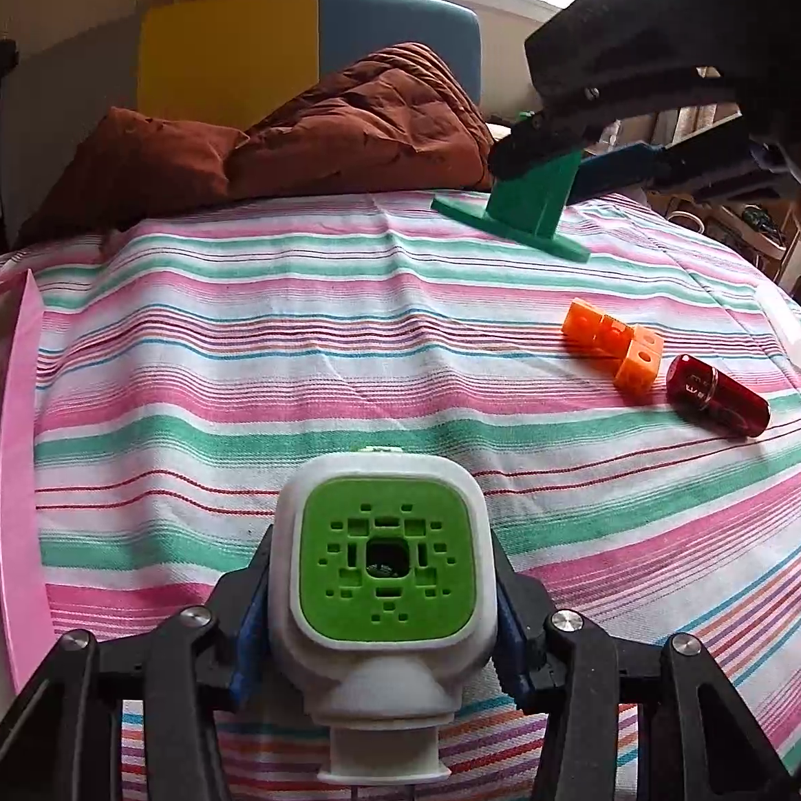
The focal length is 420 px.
1. Starting at the red cylinder at (x=701, y=387) in the picture, which direction, left or right, leads horizontally to the green grille?
left
2. Of the left or right border of the picture, which does the red cylinder at (x=701, y=387) sit away from?
left
3. Of right or left, which half of the picture lacks the part of the green plastic holder at (x=521, y=210)?
left
4. If a portrait-mode effect kept the foreground crisp and blurred the background, which of the red cylinder at (x=701, y=387) or the green grille would end up sharper?
the green grille
5. If a gradient fades the image to black at its bottom edge, which of the green grille or the red cylinder at (x=701, y=387) would be dimmed more?
the green grille
6. First claim: the green grille is closer to the camera than the red cylinder at (x=701, y=387). Second claim: the red cylinder at (x=701, y=387) is closer to the camera than the green grille. Which should be accepted, the second claim or the first claim?
the first claim
